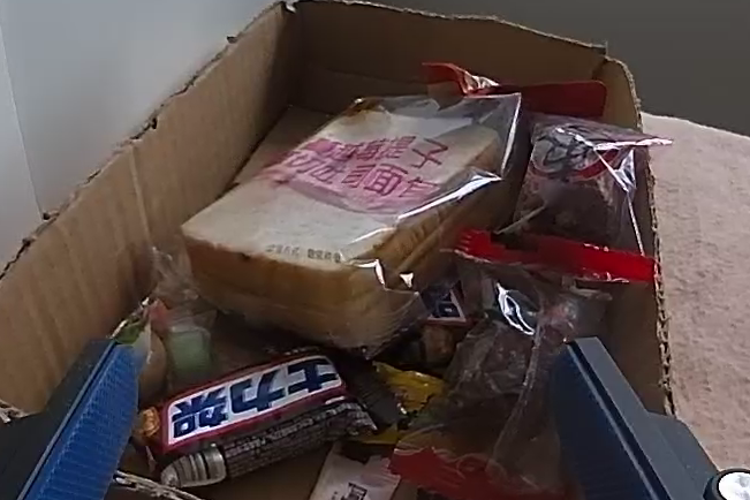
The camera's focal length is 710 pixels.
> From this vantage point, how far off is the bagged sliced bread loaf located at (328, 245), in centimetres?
The depth is 20.7 centimetres.
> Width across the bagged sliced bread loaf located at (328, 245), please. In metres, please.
It measures about 0.115 metres.
